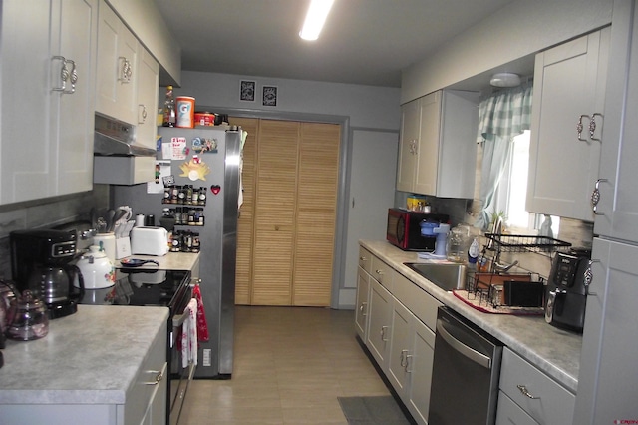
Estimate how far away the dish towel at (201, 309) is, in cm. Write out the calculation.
Edges: (197, 283), (204, 342)
Real span ≈ 36.2 cm
Span in the image = √((204 − 197)² + (342 − 283)²) = 59 px
Focal length ≈ 490 px
Distance = focal length × real span ÷ span in the image = 490 × 36.2 ÷ 59 = 300.6 cm
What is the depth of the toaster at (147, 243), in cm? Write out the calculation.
Edges: (130, 241), (168, 241)
Real span ≈ 23.6 cm
Span in the image = 168 − 130 = 38 px
Distance = focal length × real span ÷ span in the image = 490 × 23.6 ÷ 38 = 304.3 cm
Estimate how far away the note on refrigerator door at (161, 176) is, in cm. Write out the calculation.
Edges: (159, 159), (159, 193)
Real span ≈ 22.4 cm
Span in the image = 193 − 159 = 34 px
Distance = focal length × real span ÷ span in the image = 490 × 22.4 ÷ 34 = 322.8 cm
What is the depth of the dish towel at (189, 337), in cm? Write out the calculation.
Edges: (191, 299), (191, 365)
Real span ≈ 34.5 cm
Span in the image = 365 − 299 = 66 px
Distance = focal length × real span ÷ span in the image = 490 × 34.5 ÷ 66 = 256.1 cm
